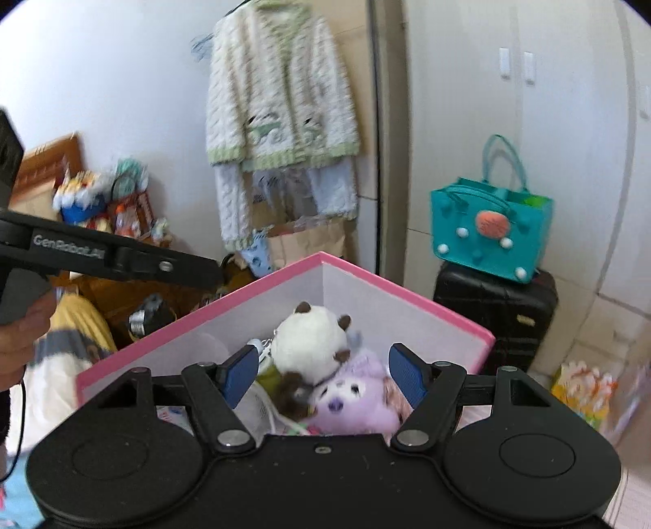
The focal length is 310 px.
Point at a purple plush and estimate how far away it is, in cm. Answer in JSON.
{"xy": [349, 405], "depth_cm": 24.5}
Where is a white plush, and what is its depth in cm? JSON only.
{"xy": [306, 344], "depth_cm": 28.4}
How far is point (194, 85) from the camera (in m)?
1.19
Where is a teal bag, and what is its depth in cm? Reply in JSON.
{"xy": [489, 228], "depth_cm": 63.6}
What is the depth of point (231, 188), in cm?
100.2
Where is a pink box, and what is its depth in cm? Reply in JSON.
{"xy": [387, 315], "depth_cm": 29.8}
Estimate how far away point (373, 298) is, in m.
0.30
